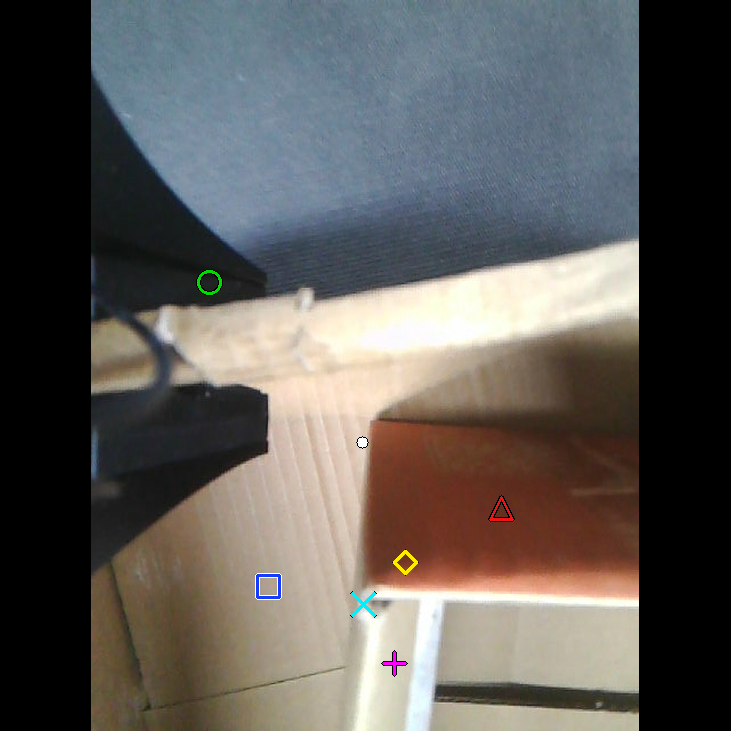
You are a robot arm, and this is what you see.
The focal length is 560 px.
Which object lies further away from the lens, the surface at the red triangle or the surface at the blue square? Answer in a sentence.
The surface at the blue square is farther.

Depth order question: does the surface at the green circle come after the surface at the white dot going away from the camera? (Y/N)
N.

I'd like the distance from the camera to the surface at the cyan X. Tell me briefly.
About 10.4 cm.

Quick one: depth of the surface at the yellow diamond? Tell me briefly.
11.0 cm or so.

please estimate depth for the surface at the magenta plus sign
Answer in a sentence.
I'd say 10.8 cm.

